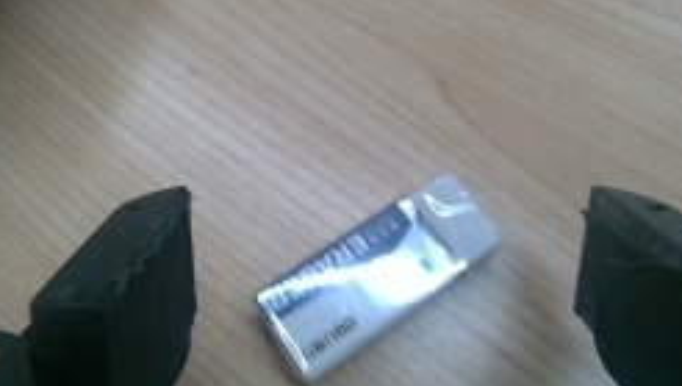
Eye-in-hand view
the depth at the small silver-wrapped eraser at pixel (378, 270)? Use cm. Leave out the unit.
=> 10.6
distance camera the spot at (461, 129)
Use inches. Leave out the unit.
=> 5.1
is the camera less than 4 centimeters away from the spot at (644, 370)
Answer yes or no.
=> No
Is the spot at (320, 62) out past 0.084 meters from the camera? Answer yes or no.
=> Yes
